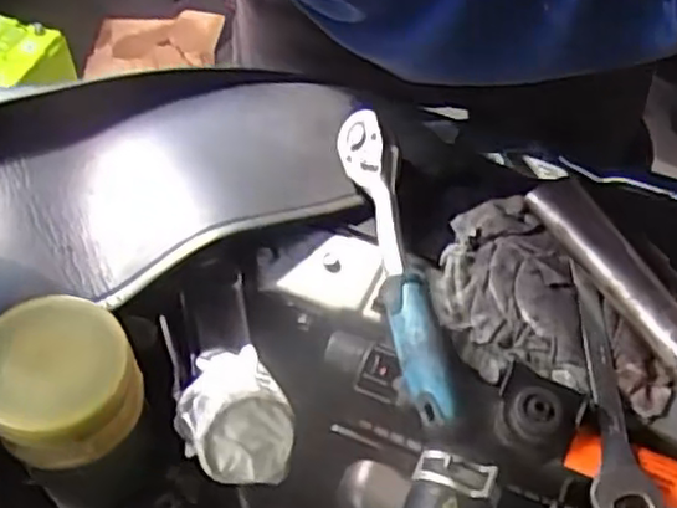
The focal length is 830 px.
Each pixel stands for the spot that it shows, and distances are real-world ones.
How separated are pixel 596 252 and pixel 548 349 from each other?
0.244 ft

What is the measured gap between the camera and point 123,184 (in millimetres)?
567

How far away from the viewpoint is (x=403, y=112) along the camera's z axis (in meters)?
0.649

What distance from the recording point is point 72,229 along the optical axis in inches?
20.90

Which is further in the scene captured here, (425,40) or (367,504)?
(367,504)

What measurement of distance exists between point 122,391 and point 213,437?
0.054 m

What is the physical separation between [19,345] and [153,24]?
1.852m

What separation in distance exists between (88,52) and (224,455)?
1.771 metres

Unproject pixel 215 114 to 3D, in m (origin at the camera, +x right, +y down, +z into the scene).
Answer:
(-0.092, -0.104, 0.635)

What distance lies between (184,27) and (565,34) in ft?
6.169

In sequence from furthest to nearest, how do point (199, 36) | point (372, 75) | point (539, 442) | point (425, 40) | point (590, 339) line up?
point (199, 36) > point (372, 75) > point (590, 339) > point (539, 442) > point (425, 40)

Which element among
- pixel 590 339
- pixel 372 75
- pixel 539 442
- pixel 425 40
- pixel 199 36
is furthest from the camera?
pixel 199 36

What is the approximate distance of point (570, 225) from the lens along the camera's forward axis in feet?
1.778

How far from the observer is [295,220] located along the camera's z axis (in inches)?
22.09

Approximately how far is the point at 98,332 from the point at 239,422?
89mm

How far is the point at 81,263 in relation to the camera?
0.521m

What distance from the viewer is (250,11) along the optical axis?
2.352 feet

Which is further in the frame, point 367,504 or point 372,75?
point 372,75

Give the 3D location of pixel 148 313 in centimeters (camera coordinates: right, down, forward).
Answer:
(-11.5, 3.6, 51.4)

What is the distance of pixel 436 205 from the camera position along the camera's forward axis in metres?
0.573

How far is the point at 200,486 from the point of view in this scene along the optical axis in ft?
2.149

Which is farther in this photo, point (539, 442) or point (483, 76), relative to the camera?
point (539, 442)

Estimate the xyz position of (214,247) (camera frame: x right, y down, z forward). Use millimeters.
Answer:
(-78, -4, 533)
